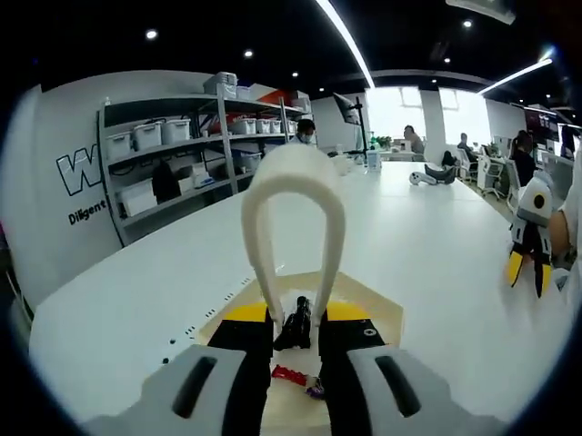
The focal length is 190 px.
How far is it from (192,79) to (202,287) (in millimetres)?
3305

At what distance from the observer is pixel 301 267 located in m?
0.361

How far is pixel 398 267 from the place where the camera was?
0.310 metres

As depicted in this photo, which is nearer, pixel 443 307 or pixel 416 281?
pixel 443 307

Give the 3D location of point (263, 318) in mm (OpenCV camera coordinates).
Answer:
(-17, 52, 89)

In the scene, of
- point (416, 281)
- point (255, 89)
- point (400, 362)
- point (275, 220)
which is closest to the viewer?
point (400, 362)

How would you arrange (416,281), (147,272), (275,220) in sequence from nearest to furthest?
(416,281) → (147,272) → (275,220)

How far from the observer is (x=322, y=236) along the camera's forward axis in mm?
485

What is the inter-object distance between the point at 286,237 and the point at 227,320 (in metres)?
0.417

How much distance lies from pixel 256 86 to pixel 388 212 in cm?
427.9

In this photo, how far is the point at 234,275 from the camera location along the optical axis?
1.164 feet

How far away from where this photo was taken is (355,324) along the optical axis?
7.6 cm

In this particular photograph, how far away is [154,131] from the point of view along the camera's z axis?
1.179 m

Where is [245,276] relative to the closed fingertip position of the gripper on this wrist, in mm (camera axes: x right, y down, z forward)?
(-94, 63, 227)

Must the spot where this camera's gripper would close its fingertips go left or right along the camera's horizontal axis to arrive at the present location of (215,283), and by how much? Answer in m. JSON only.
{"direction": "left", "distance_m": 0.128}

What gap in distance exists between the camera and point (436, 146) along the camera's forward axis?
404.3 cm

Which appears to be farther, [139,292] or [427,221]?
[427,221]

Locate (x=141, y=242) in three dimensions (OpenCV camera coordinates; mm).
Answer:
(-603, 95, 572)

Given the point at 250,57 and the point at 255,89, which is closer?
the point at 250,57

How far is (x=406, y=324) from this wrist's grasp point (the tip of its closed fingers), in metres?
0.185

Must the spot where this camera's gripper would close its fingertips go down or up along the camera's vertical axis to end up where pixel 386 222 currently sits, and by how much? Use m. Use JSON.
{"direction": "up", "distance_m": 0.036}

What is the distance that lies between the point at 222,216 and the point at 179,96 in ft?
4.583

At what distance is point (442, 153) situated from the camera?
3.901 metres

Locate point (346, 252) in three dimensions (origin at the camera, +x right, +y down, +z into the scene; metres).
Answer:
(0.107, 0.074, 0.390)

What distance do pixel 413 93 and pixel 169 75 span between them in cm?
584.6

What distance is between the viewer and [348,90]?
14.553 ft

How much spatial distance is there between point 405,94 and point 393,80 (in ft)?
2.356
